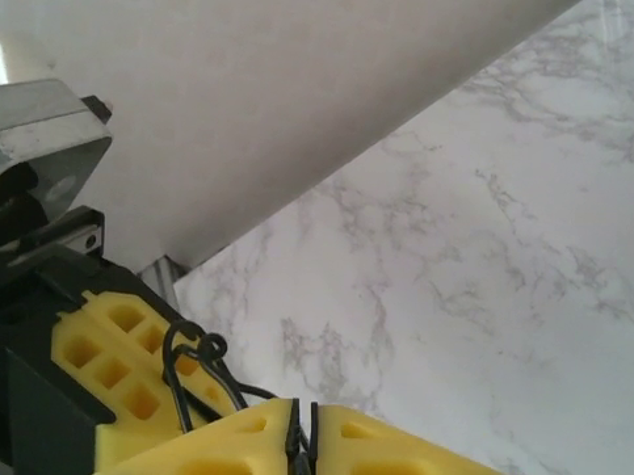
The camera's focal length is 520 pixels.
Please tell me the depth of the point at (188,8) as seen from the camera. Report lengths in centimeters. 54.3 cm
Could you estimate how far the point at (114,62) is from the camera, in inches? 21.4 in
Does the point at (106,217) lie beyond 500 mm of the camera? yes
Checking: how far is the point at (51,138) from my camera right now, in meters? 0.125 m
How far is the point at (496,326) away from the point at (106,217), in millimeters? 476 mm
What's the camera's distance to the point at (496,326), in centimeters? 44.2 cm
